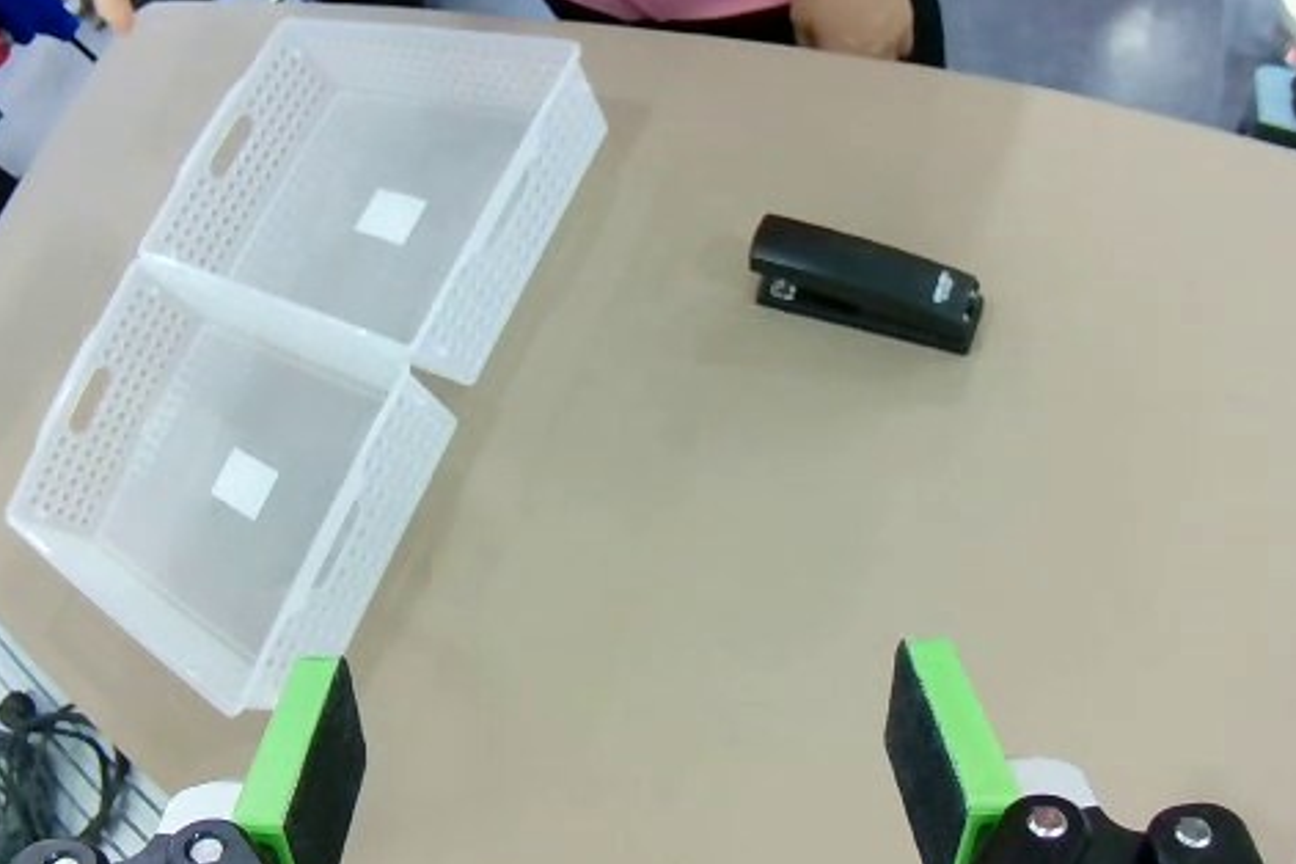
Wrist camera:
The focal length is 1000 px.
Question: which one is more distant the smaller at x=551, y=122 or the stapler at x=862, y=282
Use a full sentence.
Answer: Of the smaller at x=551, y=122 and the stapler at x=862, y=282, the one farther from the camera is the smaller.

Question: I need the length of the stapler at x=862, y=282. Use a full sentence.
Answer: The longest side of the stapler at x=862, y=282 is approximately 11.6 cm.

